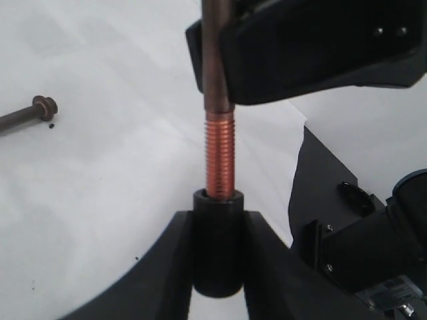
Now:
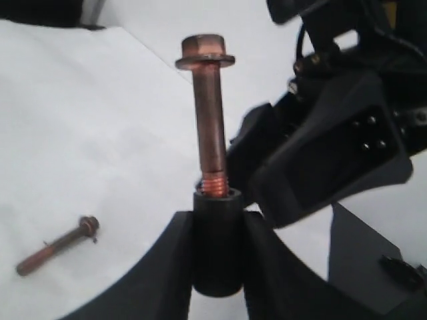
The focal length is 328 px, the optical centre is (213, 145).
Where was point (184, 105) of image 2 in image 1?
[176, 18]
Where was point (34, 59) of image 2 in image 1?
out of view
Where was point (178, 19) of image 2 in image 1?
out of view
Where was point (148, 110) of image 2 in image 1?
[136, 16]
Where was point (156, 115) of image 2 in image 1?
[145, 23]
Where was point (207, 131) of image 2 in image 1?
moved
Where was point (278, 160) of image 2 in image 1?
moved
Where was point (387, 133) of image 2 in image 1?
moved
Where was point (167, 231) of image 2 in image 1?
on the gripper
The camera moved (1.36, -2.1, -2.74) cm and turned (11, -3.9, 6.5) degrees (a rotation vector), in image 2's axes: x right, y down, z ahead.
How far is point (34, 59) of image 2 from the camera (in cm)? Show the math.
Same point in image 1: out of view, so can't triangulate
Depth ≈ 45.7 cm
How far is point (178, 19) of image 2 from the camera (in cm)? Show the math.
Same point in image 1: out of view, so can't triangulate
Depth ≈ 69.6 cm
